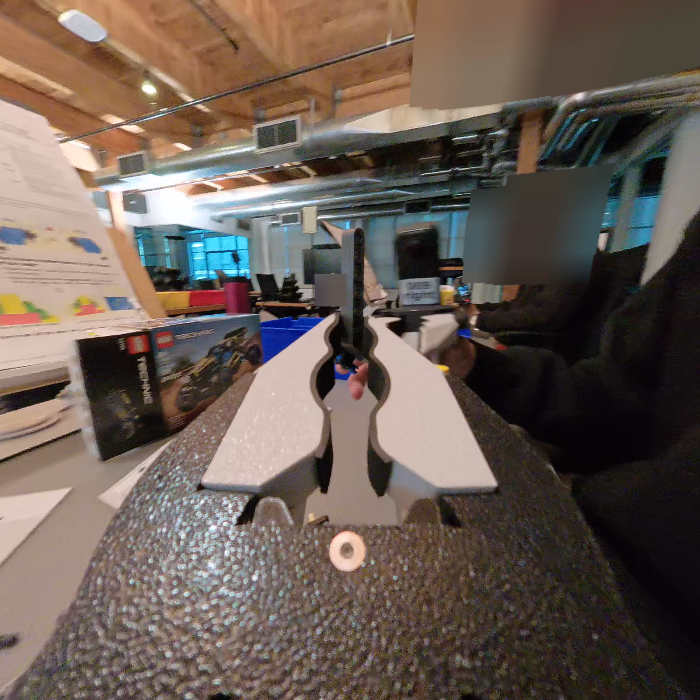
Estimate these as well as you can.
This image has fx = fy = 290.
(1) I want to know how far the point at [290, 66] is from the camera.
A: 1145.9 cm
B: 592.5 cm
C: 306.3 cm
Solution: C
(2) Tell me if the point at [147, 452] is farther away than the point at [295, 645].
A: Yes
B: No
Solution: A
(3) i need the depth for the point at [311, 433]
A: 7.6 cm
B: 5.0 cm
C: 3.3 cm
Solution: A
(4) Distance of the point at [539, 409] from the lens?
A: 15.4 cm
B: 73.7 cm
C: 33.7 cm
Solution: C
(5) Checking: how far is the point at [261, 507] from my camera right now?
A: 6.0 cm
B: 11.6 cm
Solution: A
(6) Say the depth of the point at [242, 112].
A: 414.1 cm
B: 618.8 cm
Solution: A
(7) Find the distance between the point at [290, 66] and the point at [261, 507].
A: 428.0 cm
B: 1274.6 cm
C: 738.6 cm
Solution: A
